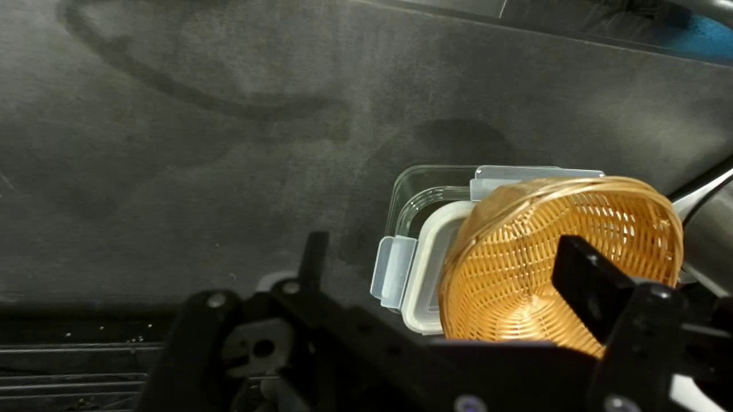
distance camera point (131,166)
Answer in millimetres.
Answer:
around 293 mm
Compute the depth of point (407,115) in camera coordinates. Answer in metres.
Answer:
around 0.313 m
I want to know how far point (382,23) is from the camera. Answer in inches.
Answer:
around 10.7 in
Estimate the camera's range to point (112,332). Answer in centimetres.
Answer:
around 34.6 cm
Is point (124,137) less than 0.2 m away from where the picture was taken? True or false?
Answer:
false
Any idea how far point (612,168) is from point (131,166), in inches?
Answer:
around 15.9 in
